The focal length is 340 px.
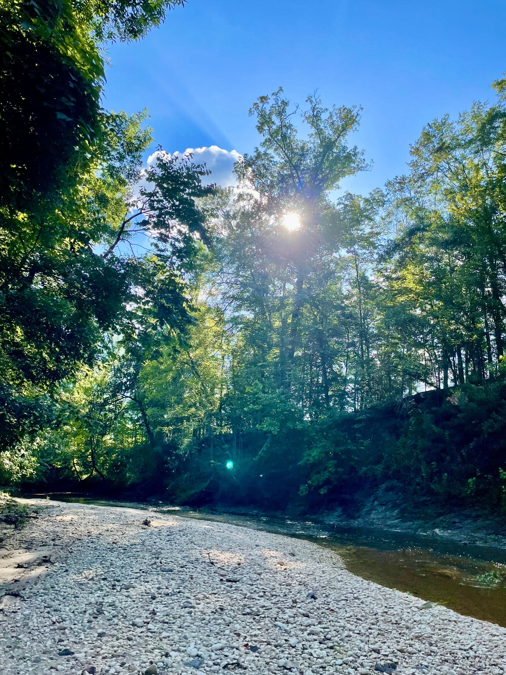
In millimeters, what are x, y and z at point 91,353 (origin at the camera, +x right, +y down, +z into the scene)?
(-4204, 407, 8977)

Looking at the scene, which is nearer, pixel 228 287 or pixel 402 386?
pixel 402 386

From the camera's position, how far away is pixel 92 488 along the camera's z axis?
1281 inches

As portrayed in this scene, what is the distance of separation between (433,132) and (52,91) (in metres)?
24.6

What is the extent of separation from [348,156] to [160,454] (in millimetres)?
27010

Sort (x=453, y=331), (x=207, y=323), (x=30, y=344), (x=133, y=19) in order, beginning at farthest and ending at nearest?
(x=207, y=323), (x=453, y=331), (x=30, y=344), (x=133, y=19)

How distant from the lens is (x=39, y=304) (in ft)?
24.8

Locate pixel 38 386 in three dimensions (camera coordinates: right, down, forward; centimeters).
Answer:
(-580, 133, 931)

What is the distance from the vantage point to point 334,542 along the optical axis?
11.8m

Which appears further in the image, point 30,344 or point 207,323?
point 207,323

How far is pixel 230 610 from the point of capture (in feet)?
15.8

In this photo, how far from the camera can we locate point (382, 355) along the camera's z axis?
69.9 ft

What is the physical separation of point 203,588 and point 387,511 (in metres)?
13.7

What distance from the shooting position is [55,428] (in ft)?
24.6

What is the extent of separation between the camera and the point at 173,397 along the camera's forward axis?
974 inches

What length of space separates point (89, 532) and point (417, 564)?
880cm

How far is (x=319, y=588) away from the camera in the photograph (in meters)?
6.07

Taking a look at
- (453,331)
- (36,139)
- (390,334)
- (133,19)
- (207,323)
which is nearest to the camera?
(36,139)

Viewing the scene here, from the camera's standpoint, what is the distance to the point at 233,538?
9969 mm

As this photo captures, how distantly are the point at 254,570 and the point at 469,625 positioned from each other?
142 inches

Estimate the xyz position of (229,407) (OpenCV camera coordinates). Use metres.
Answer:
(-1.65, 5.01, 24.73)

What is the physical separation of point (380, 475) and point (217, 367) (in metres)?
12.8

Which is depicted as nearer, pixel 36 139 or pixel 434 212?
pixel 36 139
